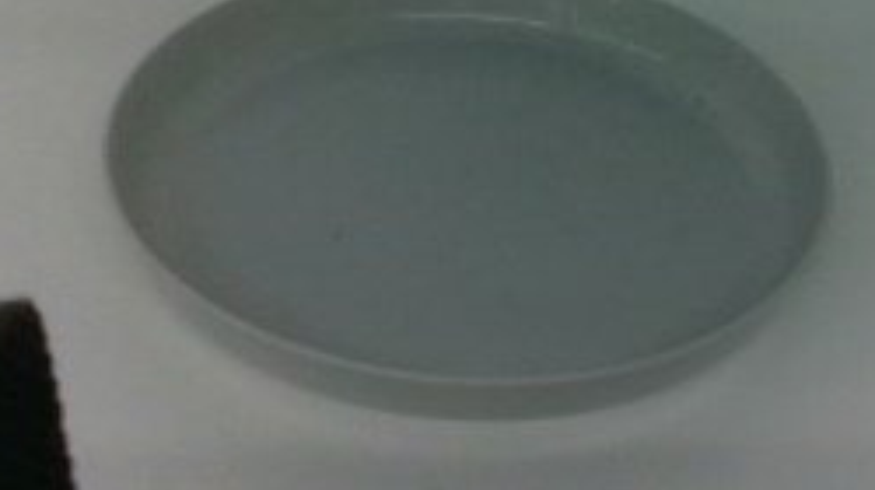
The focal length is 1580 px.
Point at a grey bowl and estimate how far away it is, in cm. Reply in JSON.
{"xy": [474, 176], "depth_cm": 43.2}
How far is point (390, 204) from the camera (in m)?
0.416
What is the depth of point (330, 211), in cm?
41.0
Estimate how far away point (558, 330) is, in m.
0.384
